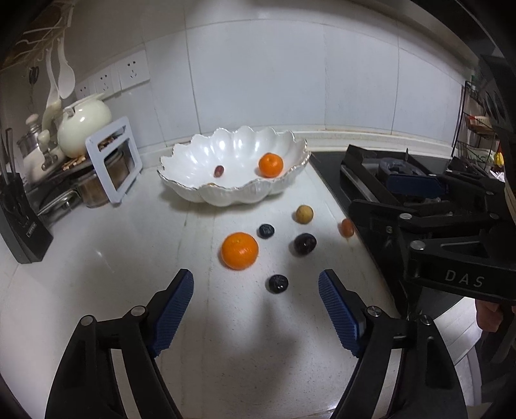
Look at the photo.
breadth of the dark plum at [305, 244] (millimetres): 29
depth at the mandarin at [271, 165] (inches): 14.0
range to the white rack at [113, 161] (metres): 0.358
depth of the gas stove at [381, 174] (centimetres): 31.5
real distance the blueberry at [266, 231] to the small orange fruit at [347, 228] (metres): 0.115
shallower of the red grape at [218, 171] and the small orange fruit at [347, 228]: small orange fruit
